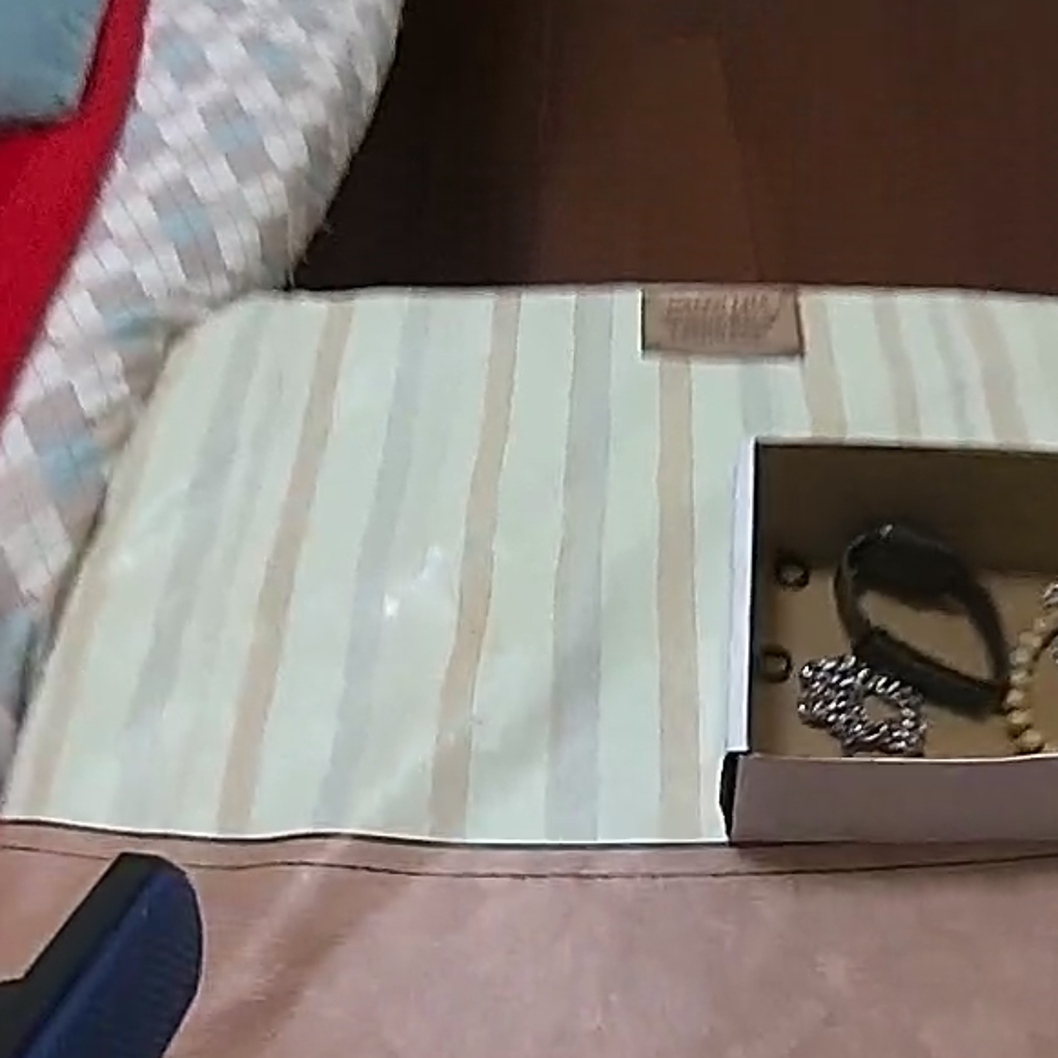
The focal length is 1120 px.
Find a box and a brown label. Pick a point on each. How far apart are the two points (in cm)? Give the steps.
Box: at (1026, 521), depth ≈ 40.7 cm
Brown label: at (692, 323), depth ≈ 52.0 cm
Gap across the image ≈ 15.4 cm
Depth gap = 52.0 − 40.7 = 11.3 cm
Straight-line distance = √(gap across the image² + depth gap²) = √(15.4² + 11.3²) = 19.1 cm
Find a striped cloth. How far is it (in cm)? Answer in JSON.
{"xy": [410, 570], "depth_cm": 44.0}
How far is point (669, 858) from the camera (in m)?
0.37
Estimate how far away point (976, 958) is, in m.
0.34
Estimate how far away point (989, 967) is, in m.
0.34
